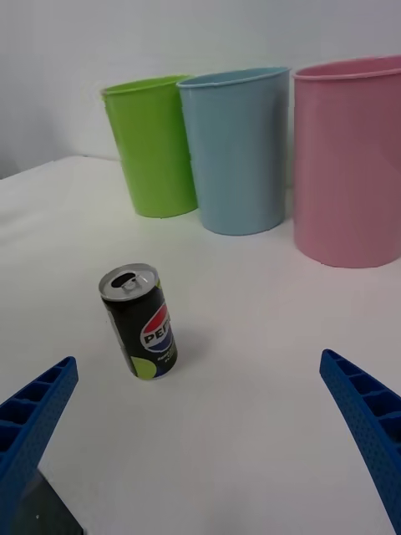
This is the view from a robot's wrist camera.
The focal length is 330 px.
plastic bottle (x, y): Plastic bottle not visible.
width of the aluminum can in scene: 5.0 cm.
